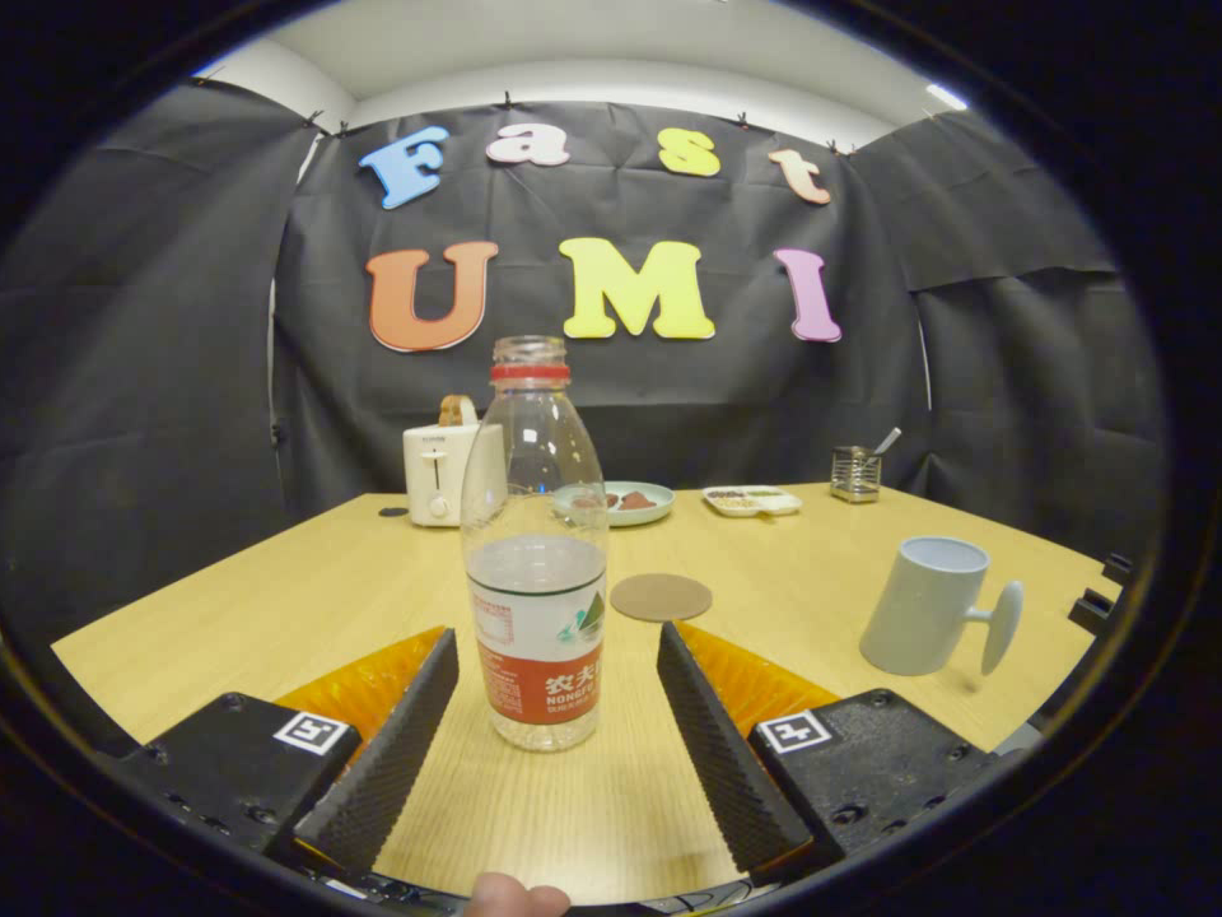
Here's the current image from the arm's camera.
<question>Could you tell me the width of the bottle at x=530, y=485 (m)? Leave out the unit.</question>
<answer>0.058</answer>
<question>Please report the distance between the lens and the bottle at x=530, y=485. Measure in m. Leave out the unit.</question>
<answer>0.155</answer>
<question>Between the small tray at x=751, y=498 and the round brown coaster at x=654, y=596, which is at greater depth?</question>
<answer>small tray</answer>
